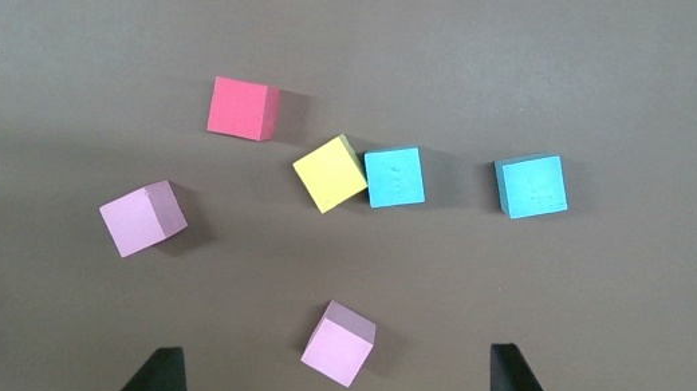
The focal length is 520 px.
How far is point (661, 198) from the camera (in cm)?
59.1
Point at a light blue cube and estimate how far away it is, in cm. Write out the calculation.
Location: (532, 188)
Endpoints: (527, 157), (535, 214)
Size in the image = sqrt((535 - 527)**2 + (214 - 157)**2) = 58 px
True size ~ 6.1 cm
Depth = focal length * true size / size in the image = 520 * 6.1 / 58 = 54.7 cm
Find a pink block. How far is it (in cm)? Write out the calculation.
Location: (142, 217)
Endpoints: (132, 193), (155, 243)
Size in the image = sqrt((155 - 132)**2 + (243 - 193)**2) = 55 px
True size ~ 6.1 cm
Depth = focal length * true size / size in the image = 520 * 6.1 / 55 = 57.7 cm
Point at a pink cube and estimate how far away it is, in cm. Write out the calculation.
Location: (243, 110)
Endpoints: (211, 103), (275, 115)
Size in the image = sqrt((275 - 211)**2 + (115 - 103)**2) = 65 px
True size ~ 7.0 cm
Depth = focal length * true size / size in the image = 520 * 7.0 / 65 = 56.0 cm
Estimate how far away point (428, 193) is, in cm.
61.2
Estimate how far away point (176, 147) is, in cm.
62.9
